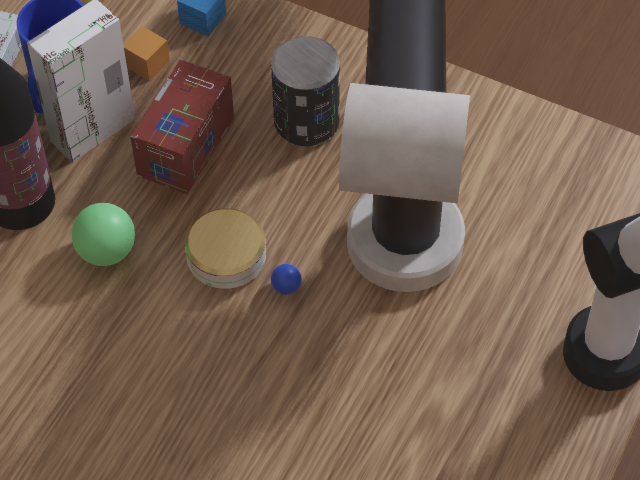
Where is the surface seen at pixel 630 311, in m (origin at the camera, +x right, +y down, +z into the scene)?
(0.296, 0.068, 1.556)

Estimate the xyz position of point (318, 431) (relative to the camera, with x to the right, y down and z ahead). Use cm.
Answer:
(-0.2, 19.2, 163.1)

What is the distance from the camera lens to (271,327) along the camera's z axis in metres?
1.698

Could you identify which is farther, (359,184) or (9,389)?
(9,389)

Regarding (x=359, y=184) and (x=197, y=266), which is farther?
(x=197, y=266)

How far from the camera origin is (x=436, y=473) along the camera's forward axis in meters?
1.605

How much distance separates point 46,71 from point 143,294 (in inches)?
10.00

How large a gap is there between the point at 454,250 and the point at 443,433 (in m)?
0.199

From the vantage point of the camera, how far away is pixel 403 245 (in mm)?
1689

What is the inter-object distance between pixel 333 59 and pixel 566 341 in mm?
393

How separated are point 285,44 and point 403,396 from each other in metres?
0.406

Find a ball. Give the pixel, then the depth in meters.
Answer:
(286, 279), 1.695 meters

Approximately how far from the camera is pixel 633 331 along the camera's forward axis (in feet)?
5.237

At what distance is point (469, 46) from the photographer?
2709 mm

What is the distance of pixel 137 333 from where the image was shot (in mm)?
1695

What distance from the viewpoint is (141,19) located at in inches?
76.09

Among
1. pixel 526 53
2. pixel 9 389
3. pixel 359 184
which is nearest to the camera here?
pixel 359 184

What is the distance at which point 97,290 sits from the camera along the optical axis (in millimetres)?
1724
